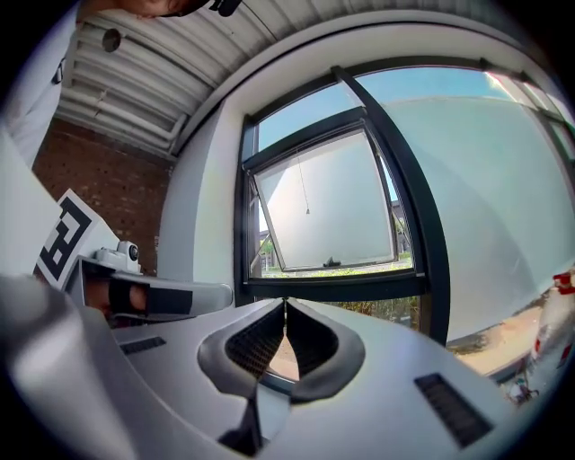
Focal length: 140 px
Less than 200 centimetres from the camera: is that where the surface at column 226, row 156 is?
yep
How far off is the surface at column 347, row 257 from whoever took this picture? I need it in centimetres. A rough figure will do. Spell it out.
eighty-three centimetres
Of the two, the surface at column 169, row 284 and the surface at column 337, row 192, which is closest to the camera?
the surface at column 169, row 284
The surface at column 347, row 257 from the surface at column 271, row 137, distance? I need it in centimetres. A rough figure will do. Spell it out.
one hundred twelve centimetres
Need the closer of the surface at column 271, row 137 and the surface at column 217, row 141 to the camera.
the surface at column 217, row 141
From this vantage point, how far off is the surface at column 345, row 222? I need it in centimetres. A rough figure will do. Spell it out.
seventy-nine centimetres
